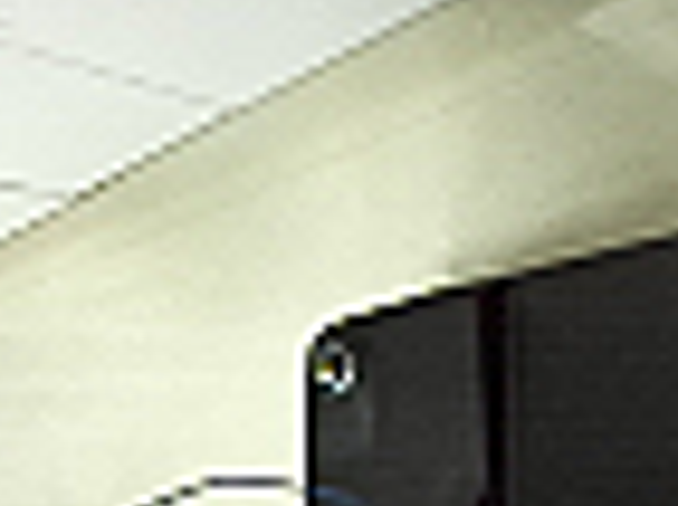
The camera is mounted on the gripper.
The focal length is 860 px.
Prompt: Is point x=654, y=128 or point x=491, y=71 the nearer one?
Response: point x=654, y=128

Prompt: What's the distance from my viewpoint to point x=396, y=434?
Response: ~836mm

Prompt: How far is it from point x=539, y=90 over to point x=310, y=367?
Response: ~455mm

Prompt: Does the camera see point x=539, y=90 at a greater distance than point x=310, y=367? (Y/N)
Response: Y

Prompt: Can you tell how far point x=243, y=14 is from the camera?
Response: ~1057mm

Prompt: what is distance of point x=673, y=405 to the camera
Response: ~677mm

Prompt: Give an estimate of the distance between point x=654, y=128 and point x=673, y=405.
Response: ~405mm

